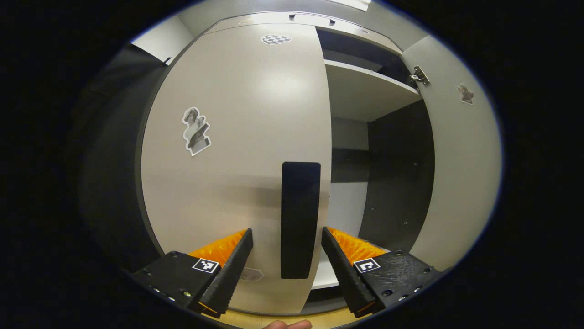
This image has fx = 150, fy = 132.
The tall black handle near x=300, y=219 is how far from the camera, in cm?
That's 10.9 cm.
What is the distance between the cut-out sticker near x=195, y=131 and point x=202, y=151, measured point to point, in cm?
Roughly 2.7 cm.
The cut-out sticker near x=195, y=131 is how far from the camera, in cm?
About 13.0 cm from the camera.
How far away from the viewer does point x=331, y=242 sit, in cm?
Looks like 10.8 cm.
